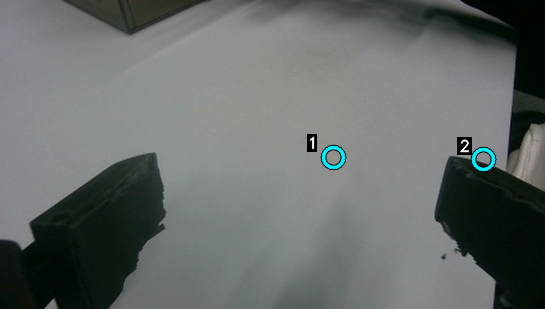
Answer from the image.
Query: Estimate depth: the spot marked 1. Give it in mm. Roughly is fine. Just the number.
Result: 194
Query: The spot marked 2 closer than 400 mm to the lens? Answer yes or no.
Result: yes
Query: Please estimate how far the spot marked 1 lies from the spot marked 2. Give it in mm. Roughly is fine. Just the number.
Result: 117
